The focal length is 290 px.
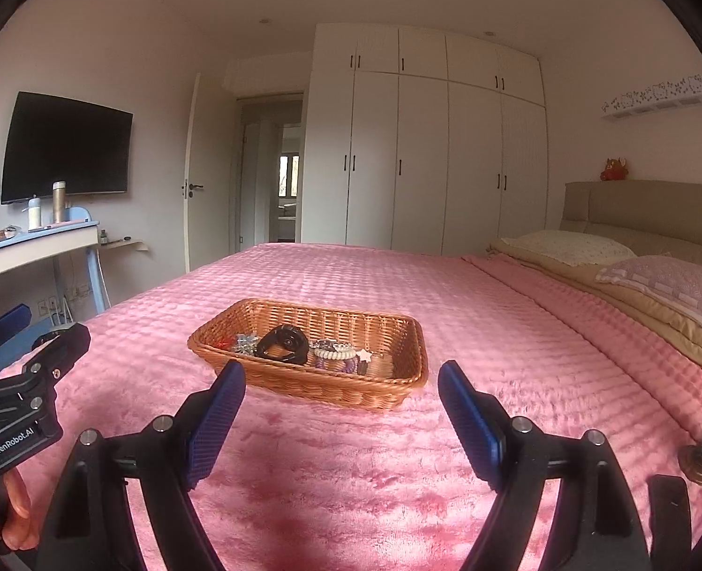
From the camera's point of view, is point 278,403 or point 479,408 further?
point 278,403

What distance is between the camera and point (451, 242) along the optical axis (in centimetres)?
219.6

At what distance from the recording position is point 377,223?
2.199 meters

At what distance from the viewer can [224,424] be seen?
0.085 meters

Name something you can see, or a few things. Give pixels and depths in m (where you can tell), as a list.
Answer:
- small brown stand (697, 463)
- wicker basket (298, 383): 0.305 m
- black bracelet (283, 344)

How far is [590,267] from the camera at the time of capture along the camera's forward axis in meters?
0.758

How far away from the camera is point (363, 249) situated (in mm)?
1486

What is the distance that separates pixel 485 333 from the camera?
1.758 feet

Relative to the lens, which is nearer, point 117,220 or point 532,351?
point 532,351

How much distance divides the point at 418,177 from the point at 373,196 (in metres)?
0.384

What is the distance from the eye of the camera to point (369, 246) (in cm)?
224.4

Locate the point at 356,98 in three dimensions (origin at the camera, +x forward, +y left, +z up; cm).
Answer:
(194.3, -5.2, 147.1)

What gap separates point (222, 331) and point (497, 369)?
423mm

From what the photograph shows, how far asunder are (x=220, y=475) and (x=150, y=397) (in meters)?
0.152

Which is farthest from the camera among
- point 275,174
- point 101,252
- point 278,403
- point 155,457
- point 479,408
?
point 275,174

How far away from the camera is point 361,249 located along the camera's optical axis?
1.487 meters

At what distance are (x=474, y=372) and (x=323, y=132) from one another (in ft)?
7.004

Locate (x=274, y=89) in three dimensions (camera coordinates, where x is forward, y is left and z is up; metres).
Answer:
(2.400, 0.768, 2.016)
